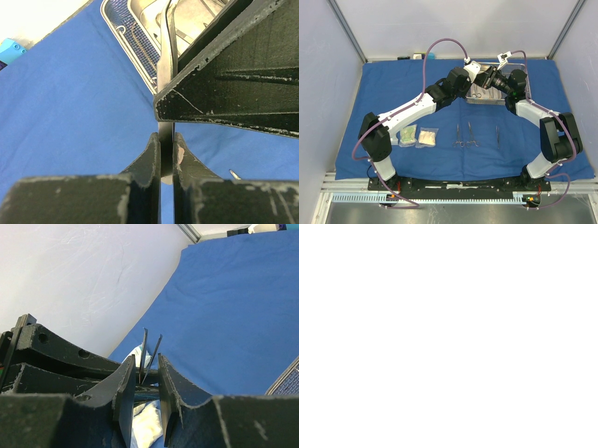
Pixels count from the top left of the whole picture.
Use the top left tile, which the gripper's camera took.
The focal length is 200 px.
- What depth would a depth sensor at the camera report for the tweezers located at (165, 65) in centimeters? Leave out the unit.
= 10.2
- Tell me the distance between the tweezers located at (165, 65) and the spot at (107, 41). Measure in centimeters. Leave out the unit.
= 34.7
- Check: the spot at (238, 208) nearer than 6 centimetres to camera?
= Yep.
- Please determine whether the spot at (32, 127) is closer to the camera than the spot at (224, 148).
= Nope.
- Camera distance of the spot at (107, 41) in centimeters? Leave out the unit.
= 41.5
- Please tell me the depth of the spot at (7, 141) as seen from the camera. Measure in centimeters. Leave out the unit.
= 44.1
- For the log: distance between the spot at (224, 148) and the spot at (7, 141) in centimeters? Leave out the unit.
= 43.0
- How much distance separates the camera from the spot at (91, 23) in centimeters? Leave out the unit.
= 43.2
